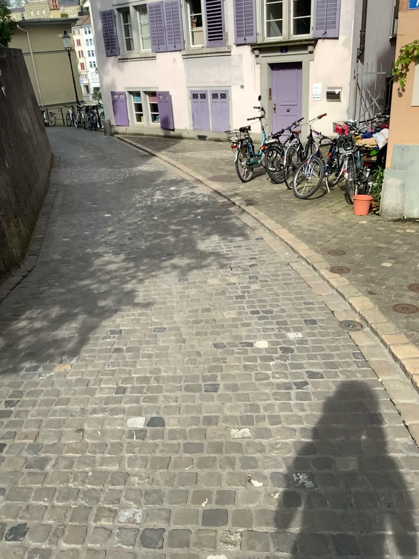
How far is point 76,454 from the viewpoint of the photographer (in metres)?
2.23

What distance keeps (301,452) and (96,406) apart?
3.72 ft

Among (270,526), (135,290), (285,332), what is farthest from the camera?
(135,290)

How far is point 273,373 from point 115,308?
5.18ft

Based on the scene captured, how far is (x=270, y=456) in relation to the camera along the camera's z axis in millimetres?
2188

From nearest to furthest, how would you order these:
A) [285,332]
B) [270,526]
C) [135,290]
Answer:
[270,526] → [285,332] → [135,290]

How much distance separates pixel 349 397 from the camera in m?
2.62

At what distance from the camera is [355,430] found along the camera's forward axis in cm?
235

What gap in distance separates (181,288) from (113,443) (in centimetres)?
206

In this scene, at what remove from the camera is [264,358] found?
3.06 m

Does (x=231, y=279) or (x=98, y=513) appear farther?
(x=231, y=279)

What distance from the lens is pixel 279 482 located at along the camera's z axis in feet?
6.66

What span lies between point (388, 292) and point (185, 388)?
1993 mm

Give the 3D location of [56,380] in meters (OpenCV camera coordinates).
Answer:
(-0.93, 0.65, 2.87)

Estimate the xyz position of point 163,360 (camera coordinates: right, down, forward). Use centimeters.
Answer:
(-29, 57, 306)

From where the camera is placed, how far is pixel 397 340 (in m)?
3.15

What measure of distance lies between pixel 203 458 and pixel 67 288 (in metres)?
2.61

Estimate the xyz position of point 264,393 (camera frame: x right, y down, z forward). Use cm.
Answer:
(32, 69, 269)

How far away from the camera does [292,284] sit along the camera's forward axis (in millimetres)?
4207

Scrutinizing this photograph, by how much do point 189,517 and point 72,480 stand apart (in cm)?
57

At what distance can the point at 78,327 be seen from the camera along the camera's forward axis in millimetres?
3559

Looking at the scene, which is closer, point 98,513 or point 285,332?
point 98,513

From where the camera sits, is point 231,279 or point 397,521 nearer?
point 397,521
